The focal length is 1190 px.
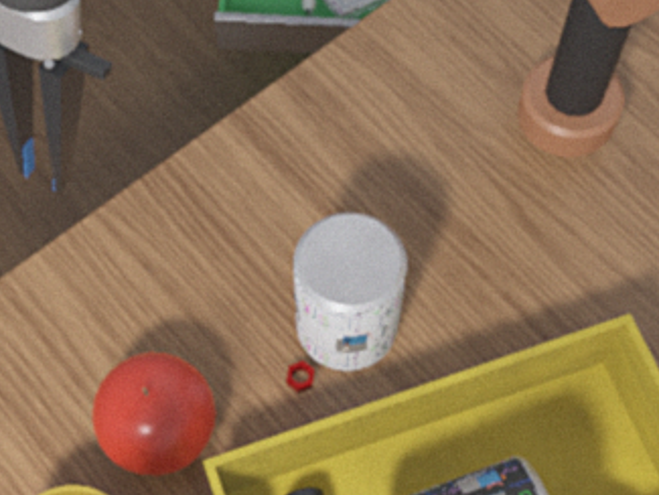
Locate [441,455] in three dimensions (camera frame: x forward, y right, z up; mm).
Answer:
(833, 78, -146)

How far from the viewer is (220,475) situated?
776 millimetres

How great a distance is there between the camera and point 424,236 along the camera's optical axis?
0.91 m

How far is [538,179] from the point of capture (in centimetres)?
93.7

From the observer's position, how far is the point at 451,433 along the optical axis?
33.07 inches

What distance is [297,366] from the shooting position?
2.804ft

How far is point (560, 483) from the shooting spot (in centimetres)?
82.4

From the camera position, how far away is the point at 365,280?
2.543 feet

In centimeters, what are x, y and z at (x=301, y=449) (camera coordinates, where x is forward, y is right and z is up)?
(78.8, -1.9, -13.5)

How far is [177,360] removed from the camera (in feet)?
2.63

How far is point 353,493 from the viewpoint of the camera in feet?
2.69
